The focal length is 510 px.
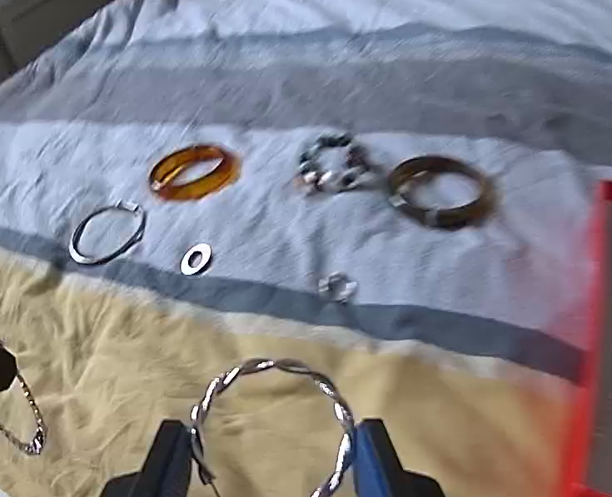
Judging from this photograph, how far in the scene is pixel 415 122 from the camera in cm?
42.7

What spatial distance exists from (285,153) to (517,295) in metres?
0.230

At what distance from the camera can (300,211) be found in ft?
1.202

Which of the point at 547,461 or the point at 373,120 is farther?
the point at 373,120

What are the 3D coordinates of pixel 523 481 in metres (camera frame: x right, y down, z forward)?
(0.100, 0.102, 0.199)

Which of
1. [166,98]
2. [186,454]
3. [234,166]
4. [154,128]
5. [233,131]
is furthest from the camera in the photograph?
[166,98]

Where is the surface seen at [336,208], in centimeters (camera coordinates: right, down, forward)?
(2.2, -2.8, 36.0)

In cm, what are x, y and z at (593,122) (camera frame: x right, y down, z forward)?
(25.2, -11.5, 38.9)

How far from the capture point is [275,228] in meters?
0.358

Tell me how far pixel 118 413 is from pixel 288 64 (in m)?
0.448

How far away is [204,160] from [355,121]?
5.43 inches

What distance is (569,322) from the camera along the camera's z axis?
0.842 ft

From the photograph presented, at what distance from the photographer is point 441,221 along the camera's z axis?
330 millimetres

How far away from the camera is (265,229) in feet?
1.181

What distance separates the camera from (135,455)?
24.4cm

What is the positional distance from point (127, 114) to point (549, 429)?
1.741ft

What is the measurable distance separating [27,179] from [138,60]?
29.9 cm

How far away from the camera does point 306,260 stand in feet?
1.083

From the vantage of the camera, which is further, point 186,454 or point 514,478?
point 514,478

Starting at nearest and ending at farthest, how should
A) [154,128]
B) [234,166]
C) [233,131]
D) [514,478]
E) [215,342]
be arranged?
[514,478] < [215,342] < [234,166] < [233,131] < [154,128]

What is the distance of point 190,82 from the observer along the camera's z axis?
0.597 m

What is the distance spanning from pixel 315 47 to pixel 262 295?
40.6 cm

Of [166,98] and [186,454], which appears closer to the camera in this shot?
[186,454]
